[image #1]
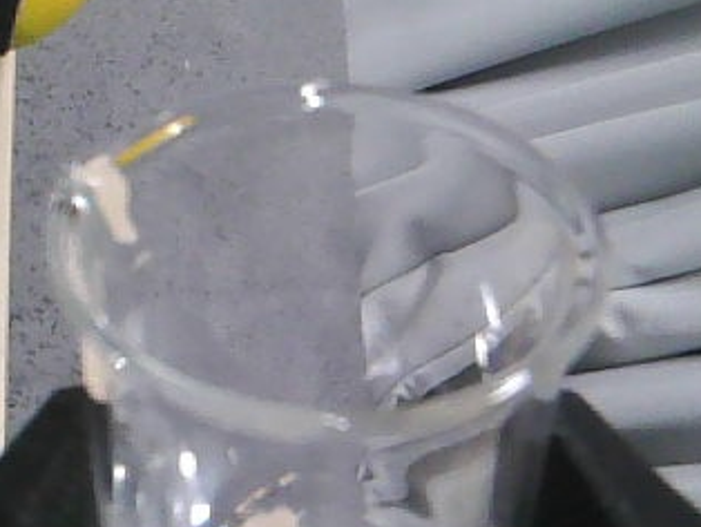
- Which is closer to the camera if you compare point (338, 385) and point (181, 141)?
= point (181, 141)
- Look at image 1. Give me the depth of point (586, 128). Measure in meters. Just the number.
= 0.603
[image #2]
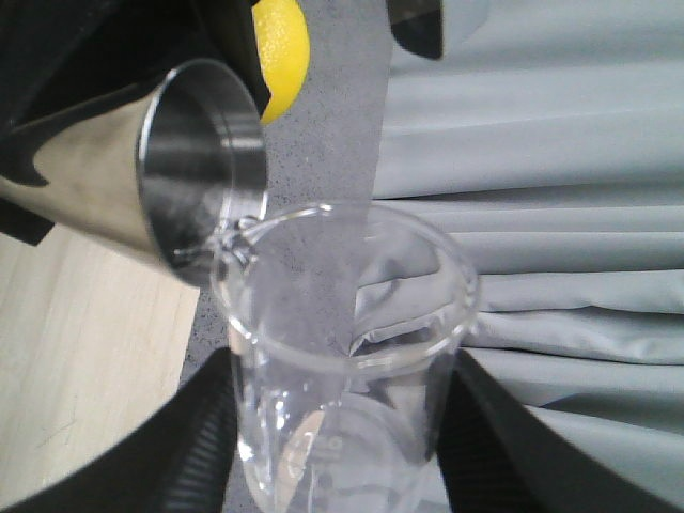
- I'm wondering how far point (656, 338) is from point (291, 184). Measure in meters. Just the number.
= 0.383
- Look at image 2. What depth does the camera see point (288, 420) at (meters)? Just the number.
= 0.101
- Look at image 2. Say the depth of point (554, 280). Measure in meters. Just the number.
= 0.558
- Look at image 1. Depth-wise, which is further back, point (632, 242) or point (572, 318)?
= point (632, 242)
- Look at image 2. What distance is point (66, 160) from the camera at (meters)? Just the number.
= 0.116
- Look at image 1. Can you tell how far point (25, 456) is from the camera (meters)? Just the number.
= 0.098
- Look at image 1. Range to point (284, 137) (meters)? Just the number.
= 0.122
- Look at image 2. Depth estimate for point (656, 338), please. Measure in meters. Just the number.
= 0.514
